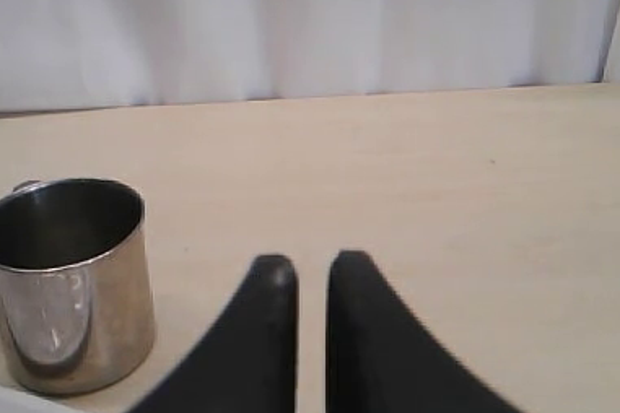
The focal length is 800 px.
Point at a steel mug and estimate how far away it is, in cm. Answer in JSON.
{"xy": [61, 246], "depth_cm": 44.2}
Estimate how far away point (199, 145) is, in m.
0.649
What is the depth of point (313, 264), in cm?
50.0
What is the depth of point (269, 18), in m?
0.694
